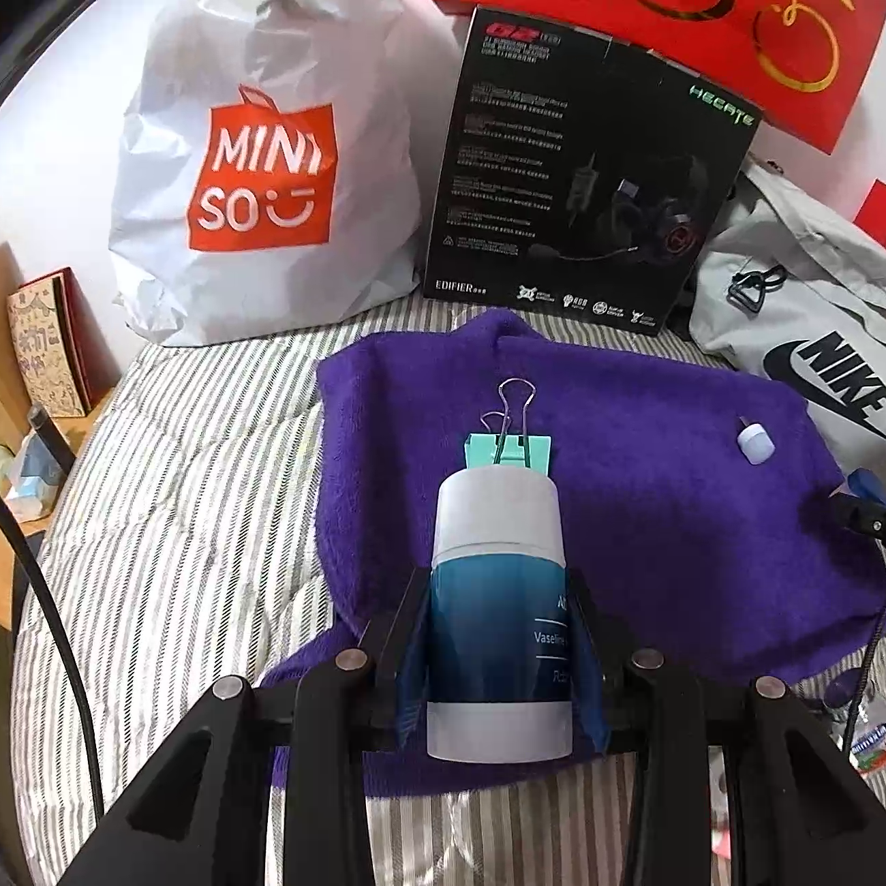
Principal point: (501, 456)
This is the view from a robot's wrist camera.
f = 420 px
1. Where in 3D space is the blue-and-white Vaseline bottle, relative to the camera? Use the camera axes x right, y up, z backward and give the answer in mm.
[0, -36, -85]
